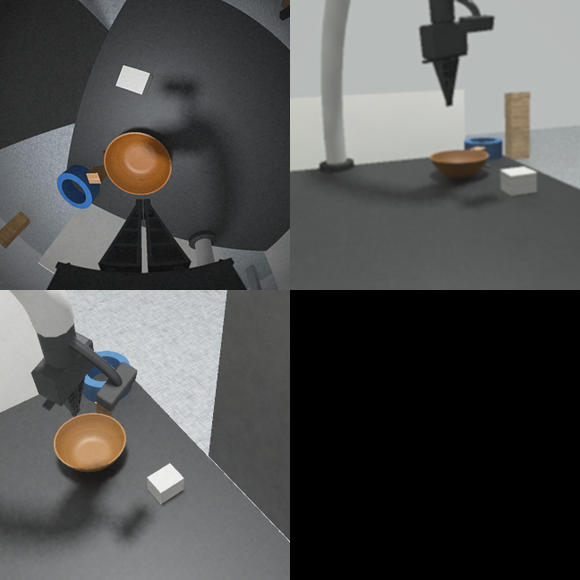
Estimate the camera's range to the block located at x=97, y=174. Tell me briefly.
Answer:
Estimated at 295 millimetres.
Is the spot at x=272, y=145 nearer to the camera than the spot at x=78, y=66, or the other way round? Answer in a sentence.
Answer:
The spot at x=272, y=145 is nearer the lens.
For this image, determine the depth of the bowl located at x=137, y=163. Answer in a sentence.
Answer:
It's 311 millimetres away.
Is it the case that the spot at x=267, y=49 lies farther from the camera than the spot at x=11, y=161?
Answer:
no
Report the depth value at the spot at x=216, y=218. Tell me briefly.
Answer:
333 millimetres, roughly.
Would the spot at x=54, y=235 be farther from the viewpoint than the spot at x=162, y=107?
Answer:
yes
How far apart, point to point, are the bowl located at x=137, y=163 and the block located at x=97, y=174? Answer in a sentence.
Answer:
That's roughly 95 millimetres.
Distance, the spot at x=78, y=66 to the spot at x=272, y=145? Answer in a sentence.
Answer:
It comes to 880 millimetres.
